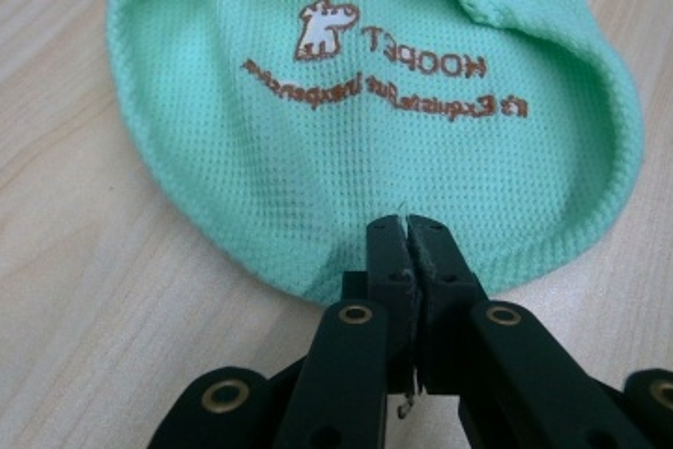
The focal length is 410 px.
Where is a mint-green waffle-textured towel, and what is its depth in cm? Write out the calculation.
Position in the image: (326, 115)
Endpoints: (139, 151), (640, 151)
Apparent size = 640 - 139 = 501 px
Real size ≈ 13.0 cm
Depth = focal length · real size / apparent size = 410 · 13.0 / 501 = 10.6 cm
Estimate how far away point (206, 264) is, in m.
0.112
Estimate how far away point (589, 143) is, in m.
0.116
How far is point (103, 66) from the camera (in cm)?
13.0
